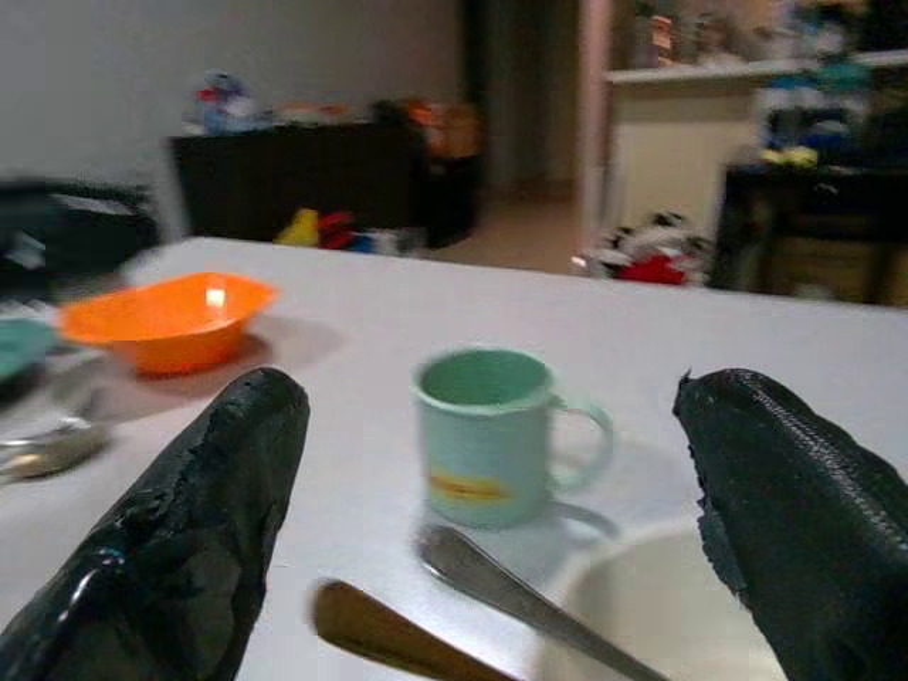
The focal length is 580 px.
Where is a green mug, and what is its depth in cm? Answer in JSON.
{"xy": [490, 434], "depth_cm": 28.4}
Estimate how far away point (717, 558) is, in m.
0.088
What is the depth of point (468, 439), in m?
0.285
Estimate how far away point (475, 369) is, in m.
0.331
